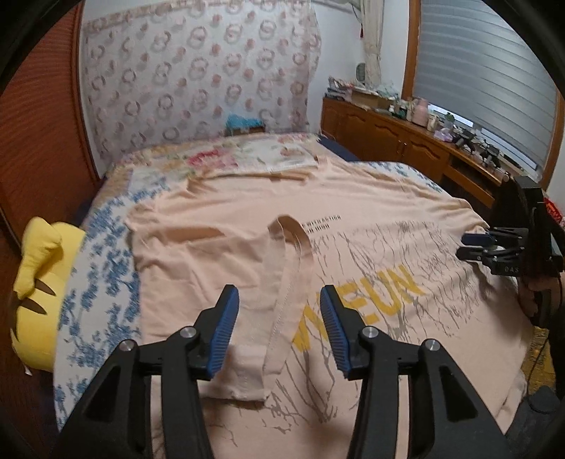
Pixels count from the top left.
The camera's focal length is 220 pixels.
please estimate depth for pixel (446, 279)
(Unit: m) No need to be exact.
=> That's 0.19 m.
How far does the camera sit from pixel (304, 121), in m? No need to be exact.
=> About 2.05 m.
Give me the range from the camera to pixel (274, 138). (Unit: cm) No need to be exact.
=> I'd estimate 135 cm.
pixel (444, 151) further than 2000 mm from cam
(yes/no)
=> No
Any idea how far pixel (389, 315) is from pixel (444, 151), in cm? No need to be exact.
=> Close to 140 cm.
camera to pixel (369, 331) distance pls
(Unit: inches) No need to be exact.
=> Roughly 3 in from the viewpoint.
